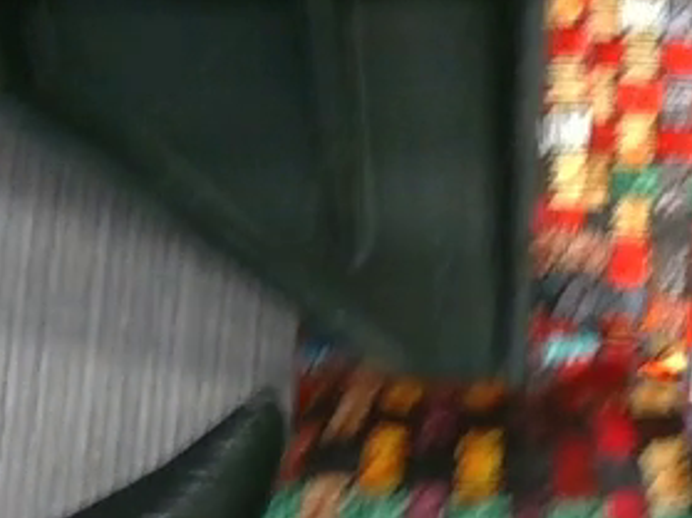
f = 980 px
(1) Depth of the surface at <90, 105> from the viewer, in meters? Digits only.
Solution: 0.117
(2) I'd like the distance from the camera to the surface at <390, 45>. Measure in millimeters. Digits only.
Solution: 111
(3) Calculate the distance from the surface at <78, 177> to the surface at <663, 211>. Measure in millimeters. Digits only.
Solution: 93
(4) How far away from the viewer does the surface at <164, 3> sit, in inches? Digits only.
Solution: 4.4
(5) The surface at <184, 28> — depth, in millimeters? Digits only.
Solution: 112
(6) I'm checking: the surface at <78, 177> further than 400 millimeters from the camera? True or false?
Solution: False
